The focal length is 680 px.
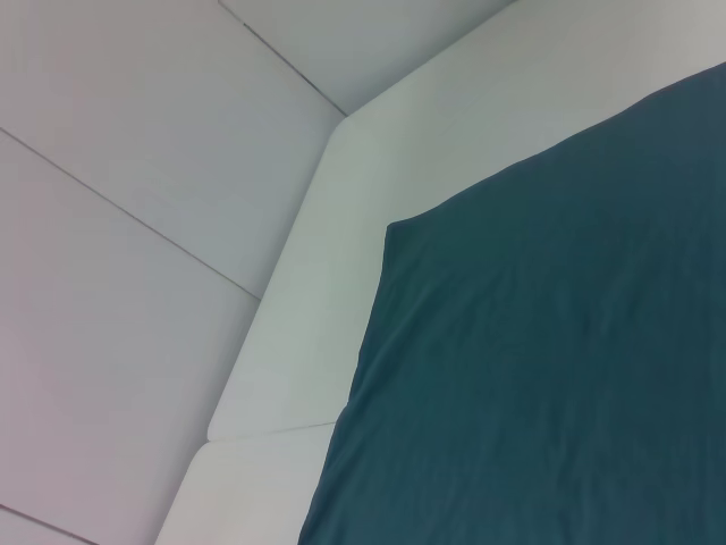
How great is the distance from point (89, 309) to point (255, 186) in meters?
0.314

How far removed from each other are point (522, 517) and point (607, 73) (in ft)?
1.396

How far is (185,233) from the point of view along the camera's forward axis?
0.963 m

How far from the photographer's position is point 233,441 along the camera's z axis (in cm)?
82.4

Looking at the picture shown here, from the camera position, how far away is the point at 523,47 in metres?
0.820

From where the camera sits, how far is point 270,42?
3.545 feet

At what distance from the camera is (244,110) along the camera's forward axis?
105.5cm

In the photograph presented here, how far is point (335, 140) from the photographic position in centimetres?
113.7

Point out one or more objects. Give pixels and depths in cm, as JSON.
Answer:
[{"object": "floor", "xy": [125, 170], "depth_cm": 91.9}]

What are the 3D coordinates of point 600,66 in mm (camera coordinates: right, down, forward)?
(224, -203, 672)

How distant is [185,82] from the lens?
39.21 inches

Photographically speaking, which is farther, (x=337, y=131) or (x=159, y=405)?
(x=337, y=131)

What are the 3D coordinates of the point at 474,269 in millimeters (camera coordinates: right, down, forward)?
(98, -5, 641)

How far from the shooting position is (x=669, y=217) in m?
0.496

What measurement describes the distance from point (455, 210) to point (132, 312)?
44.8 centimetres

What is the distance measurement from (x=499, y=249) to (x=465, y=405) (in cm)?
15.8

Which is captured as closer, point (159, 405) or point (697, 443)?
point (697, 443)
